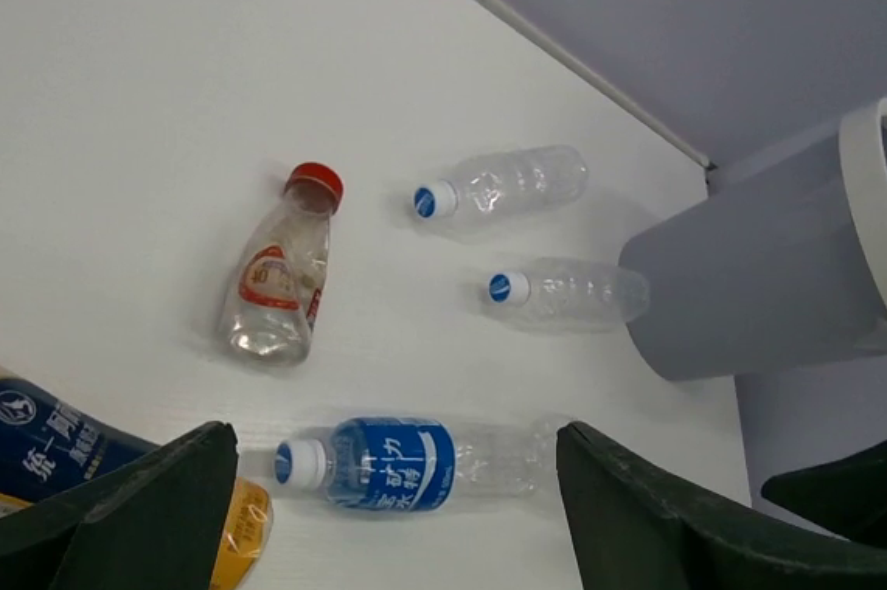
Q: If I push the orange-filled bottle at (13, 446) from its right side, will it move away from the centre or toward the centre of the photo?
A: away from the centre
Q: Approaching the red-capped bottle at (280, 275) to sweep it over to the orange-filled bottle at (13, 446): come at it from the right or left, in camera terms?
A: right
Q: Zoomed in at the top of this image and scrolling down, which of the orange-filled bottle at (13, 446) or the red-capped bottle at (280, 275) comes into view first?
A: the red-capped bottle
